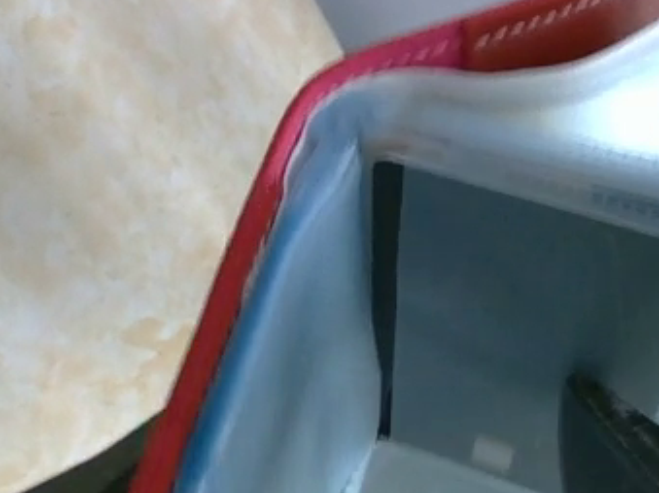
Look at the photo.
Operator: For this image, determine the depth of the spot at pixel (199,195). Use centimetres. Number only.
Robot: 46.8
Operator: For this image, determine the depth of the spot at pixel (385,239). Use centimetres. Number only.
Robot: 13.6
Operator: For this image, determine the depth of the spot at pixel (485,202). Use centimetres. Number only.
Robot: 12.3
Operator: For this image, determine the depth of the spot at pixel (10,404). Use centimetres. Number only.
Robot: 32.1
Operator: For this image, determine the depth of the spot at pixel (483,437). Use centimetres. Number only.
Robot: 16.1
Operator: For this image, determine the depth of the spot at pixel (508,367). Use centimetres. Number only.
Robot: 14.5
